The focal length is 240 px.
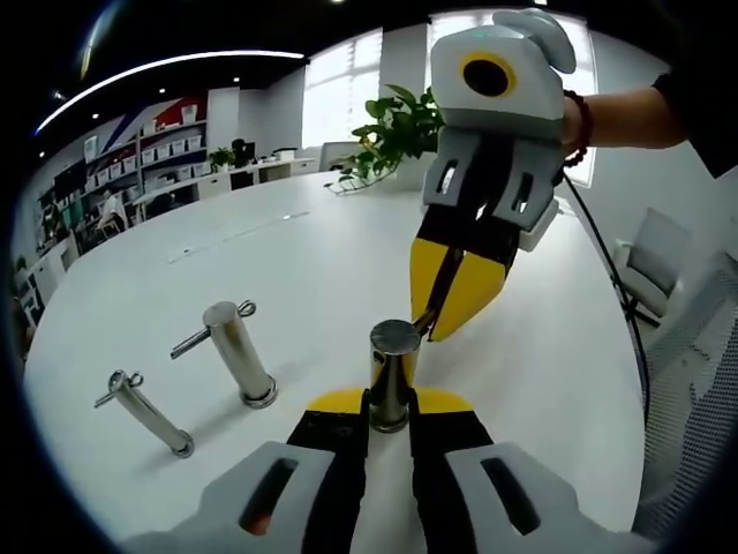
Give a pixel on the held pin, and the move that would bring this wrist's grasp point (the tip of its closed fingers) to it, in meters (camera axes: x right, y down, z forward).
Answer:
(392,369), offset (0.000, -0.025, -0.029)

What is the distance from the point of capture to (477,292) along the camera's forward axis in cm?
11.5

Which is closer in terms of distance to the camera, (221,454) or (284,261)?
(221,454)

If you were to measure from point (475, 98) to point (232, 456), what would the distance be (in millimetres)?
226

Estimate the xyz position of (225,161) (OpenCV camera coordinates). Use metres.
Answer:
(-2.034, -1.529, 2.357)

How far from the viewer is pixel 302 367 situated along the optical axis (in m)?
0.15

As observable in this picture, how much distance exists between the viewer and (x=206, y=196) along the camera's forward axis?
6.670 feet

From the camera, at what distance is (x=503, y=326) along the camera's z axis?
195mm

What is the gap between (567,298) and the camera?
0.773ft

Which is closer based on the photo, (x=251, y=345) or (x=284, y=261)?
(x=251, y=345)

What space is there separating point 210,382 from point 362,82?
3.60 metres

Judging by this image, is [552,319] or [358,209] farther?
[358,209]

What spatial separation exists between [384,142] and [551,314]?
0.63m

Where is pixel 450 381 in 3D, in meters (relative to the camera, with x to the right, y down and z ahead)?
(0.043, 0.066, 0.146)

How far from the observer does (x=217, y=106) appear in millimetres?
3092

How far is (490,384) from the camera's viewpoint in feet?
0.47

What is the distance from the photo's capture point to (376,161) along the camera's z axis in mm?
638

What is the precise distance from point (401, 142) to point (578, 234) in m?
0.57
